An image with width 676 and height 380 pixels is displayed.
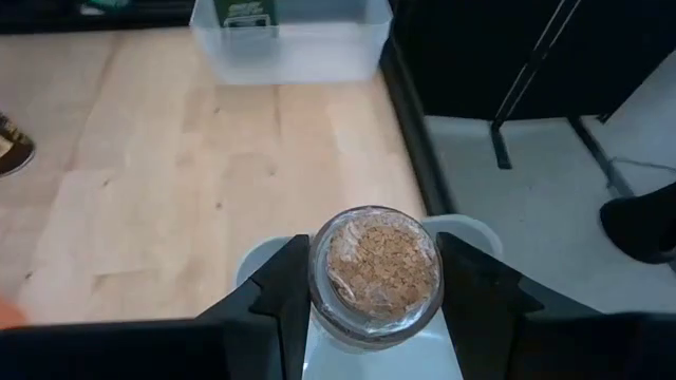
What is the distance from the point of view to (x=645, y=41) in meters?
1.193

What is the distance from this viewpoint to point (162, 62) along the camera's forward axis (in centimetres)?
37.7

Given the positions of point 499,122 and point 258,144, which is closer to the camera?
point 258,144

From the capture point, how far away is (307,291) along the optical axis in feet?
0.316

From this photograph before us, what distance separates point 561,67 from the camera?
1253 mm

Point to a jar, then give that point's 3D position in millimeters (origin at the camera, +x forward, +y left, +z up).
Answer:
[372, 276], at (87, -8, -21)

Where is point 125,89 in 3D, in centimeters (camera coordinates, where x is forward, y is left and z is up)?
(35.0, 22.2, 10.6)

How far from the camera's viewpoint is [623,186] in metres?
1.400

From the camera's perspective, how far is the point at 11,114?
12.70 inches

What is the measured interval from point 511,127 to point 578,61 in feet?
1.238

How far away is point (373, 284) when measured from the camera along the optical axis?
0.282ft

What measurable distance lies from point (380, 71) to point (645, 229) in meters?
1.257

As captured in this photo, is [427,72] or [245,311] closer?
[245,311]

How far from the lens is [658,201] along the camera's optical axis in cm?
109.7

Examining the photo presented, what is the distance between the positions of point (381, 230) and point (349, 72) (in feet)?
0.952

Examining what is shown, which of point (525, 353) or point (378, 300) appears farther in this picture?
point (378, 300)

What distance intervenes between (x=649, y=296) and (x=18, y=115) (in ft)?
5.320

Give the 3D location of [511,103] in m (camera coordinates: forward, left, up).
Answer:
(1.380, -0.691, 0.355)
